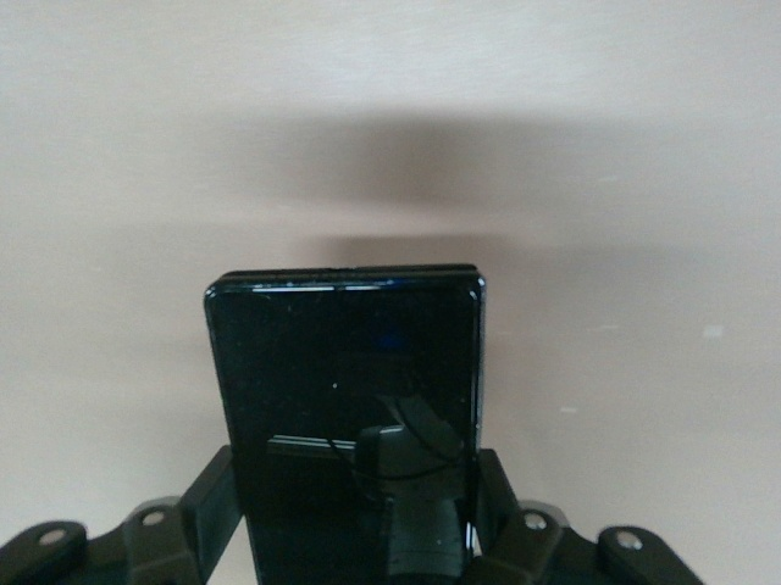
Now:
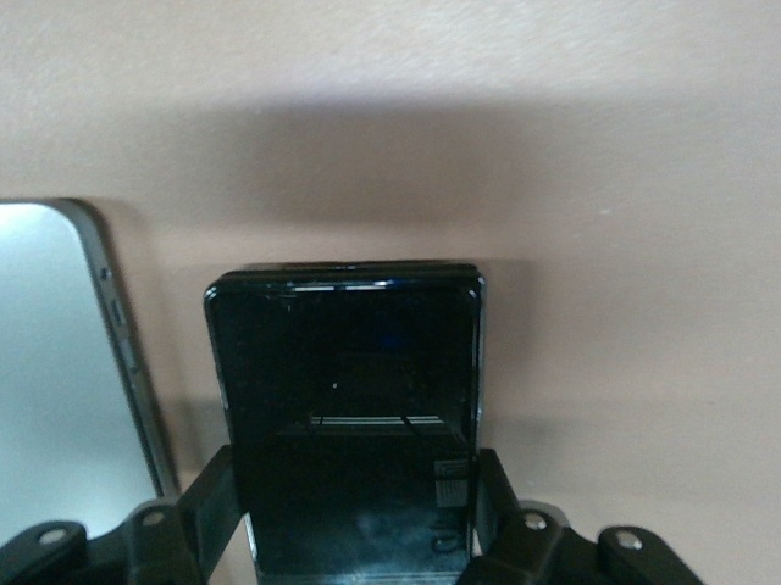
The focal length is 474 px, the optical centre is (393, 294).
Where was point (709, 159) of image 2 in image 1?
[132, 250]
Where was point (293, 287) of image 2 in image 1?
moved
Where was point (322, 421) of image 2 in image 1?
moved
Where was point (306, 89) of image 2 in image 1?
out of view
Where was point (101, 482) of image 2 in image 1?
out of view
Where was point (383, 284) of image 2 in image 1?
moved
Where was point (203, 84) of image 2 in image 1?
out of view
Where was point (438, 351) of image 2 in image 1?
moved
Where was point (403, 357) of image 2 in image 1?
moved
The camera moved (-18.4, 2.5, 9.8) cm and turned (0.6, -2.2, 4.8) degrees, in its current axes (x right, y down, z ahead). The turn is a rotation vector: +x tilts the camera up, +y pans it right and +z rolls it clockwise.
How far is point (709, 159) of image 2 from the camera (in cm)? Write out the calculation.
In image 1: (132, 250)
Lens distortion: small
Corrected for the turn = (132, 250) rotated by (-0.6, 2.2, -4.8) degrees = (153, 277)
Disparity in x = 153 − 709 = -556 px
Pixels from centre = 153 − 393 = -240 px
Depth = (focal length × move right − pixels from centre × move ahead) ÷ disparity = (474 × (-18.4) − (-240) × 9.8) ÷ (-556) = (-8721.6 − (-2352)) ÷ (-556) = -6369.6 ÷ (-556) = 11.5 cm
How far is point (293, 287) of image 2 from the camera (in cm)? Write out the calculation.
In image 1: it moved, so can't triangulate
Depth by eye ≈ 11.8 cm
